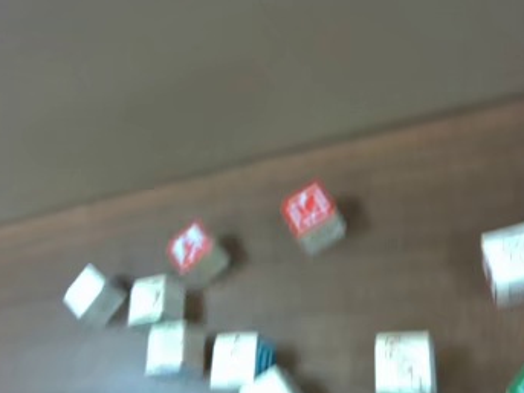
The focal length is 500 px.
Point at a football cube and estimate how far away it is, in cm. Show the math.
Pixel: (243, 354)
Edge pixels: (211, 360), (274, 360)
Span in pixels = 274 - 211 = 63 px
Actual span: about 4.1 cm
Distance = focal length * actual span / span in pixels = 500 * 4.1 / 63 = 32.5 cm
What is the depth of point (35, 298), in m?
0.462
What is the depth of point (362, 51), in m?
0.306
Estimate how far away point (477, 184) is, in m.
0.325
